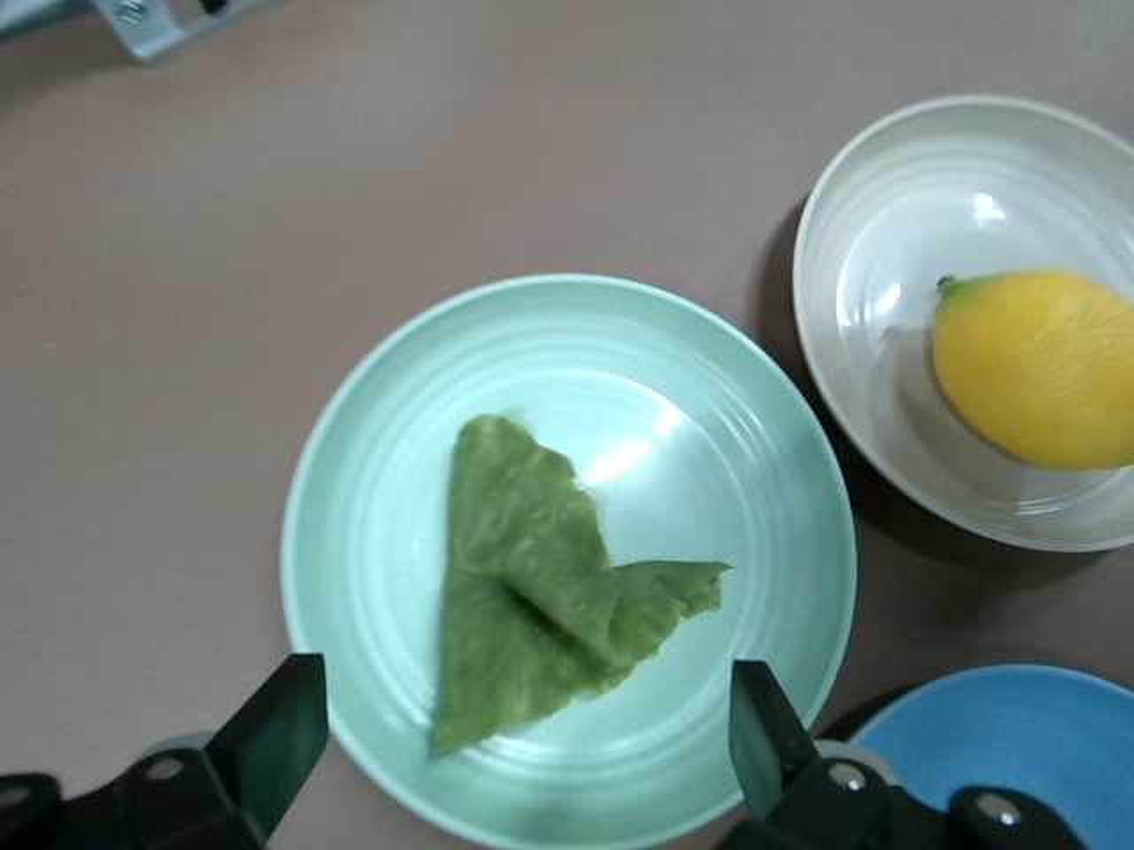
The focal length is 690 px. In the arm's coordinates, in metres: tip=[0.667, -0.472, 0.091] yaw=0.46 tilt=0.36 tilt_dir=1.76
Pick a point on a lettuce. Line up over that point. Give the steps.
Lettuce: pixel (532, 594)
Spot straight below the gripper: (523, 671)
Gap right in the picture ≈ 0.003 m
Gap up in the picture ≈ 0.025 m
Picture right, in the arm's axes = (cos(yaw), sin(yaw)) = (cos(0.46), sin(0.46)) = (0.896, 0.444)
Picture up, in the arm's axes = (-sin(yaw), cos(yaw)) = (-0.444, 0.896)
Move = gap right × picture right + gap up × picture up = 0.003 × (0.896, 0.444) + 0.025 × (-0.444, 0.896) = (-0.008, 0.024) m
Target = tip + move = (0.667, -0.472) + (-0.008, 0.024) = (0.659, -0.448) m
Length of the move = √((-0.008)² + 0.024²) = 0.025 m
Lined up to begin with (within 0.02 m)? 0.025 ≥ 0.02, so no
